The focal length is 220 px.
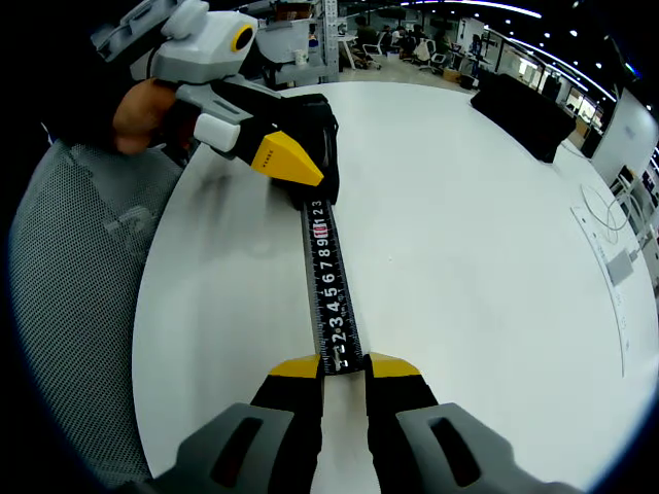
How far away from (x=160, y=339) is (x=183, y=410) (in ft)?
0.207

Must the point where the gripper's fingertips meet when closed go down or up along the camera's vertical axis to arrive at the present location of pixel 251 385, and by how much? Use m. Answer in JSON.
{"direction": "down", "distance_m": 0.024}

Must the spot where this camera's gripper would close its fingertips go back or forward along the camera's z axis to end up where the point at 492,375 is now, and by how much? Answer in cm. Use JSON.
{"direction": "back", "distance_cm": 1.8}

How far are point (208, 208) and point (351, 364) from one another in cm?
20.0

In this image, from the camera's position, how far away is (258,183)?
211 millimetres

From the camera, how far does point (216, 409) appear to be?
10.4 cm

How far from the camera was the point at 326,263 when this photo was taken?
14.2 centimetres

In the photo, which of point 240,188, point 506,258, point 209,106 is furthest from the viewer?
point 240,188

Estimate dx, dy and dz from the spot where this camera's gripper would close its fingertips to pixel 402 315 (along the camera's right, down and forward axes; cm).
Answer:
(3.9, -2.0, 1.2)

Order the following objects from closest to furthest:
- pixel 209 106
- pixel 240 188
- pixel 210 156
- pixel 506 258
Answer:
pixel 209 106 < pixel 506 258 < pixel 240 188 < pixel 210 156

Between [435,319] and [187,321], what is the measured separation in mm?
184

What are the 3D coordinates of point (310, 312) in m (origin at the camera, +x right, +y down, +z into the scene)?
(-0.018, 0.039, 0.141)

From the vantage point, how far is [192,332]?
5.21 inches

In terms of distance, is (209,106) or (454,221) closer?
(209,106)

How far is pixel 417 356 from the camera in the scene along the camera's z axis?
122 mm

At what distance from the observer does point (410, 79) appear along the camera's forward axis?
8.495 ft

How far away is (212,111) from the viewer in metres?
0.109

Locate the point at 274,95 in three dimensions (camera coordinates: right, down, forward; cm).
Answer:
(-6.3, -15.7, 16.9)

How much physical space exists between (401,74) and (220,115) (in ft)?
13.860

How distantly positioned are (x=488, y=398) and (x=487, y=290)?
0.275 feet

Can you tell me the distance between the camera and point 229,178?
0.221 metres

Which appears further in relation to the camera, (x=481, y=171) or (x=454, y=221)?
(x=481, y=171)

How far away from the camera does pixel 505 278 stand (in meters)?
0.145

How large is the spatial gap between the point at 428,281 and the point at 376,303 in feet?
0.140

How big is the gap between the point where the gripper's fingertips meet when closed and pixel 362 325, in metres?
0.022

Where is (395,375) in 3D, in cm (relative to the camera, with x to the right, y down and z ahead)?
(2.5, 5.2, 8.1)
